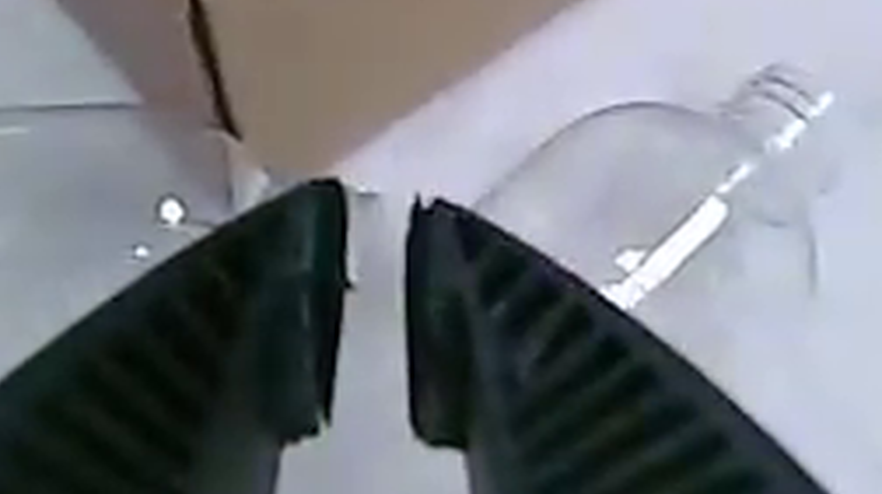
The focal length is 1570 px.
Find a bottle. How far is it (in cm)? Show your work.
Position in the image: (673, 204)
Opposite edges: (598, 112), (813, 263)
Apparent span = √((813 - 598)² + (263 - 112)²) = 263 px
Real span ≈ 4.1 cm
Distance from the camera = focal length × real span / apparent span = 1570 × 4.1 / 263 = 24.5 cm
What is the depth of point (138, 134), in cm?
26.1
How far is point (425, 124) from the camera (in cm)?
25.6
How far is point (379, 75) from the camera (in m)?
0.24
